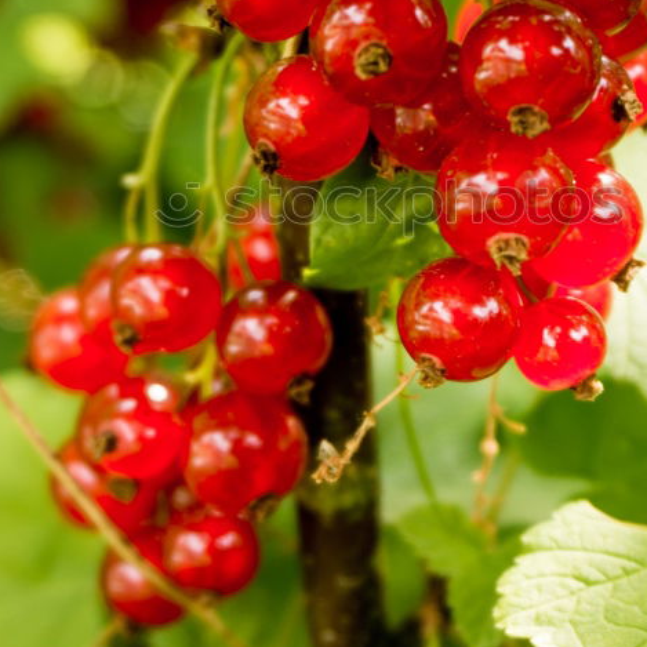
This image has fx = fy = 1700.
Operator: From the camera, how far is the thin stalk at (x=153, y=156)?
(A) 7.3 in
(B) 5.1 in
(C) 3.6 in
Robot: (B)
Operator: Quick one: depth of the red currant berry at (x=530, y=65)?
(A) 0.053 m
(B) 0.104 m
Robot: (B)
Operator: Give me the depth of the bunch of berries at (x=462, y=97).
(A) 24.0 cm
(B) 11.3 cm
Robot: (B)
